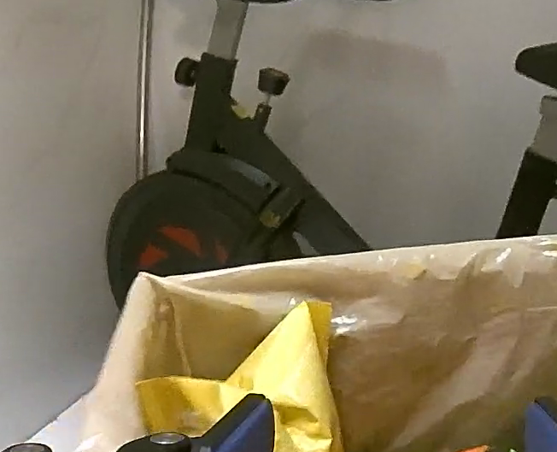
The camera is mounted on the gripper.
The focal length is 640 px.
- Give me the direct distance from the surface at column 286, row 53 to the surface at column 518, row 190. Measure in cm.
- Around 63.4 cm.
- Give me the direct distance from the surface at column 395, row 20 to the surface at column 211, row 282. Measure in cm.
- Around 102.1 cm.
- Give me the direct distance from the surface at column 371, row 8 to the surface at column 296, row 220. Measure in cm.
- Around 46.0 cm.
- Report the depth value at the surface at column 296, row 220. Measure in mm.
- The surface at column 296, row 220 sits about 1124 mm away.
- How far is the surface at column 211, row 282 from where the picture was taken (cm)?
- About 31.7 cm.
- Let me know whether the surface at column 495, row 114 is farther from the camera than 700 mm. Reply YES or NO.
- YES
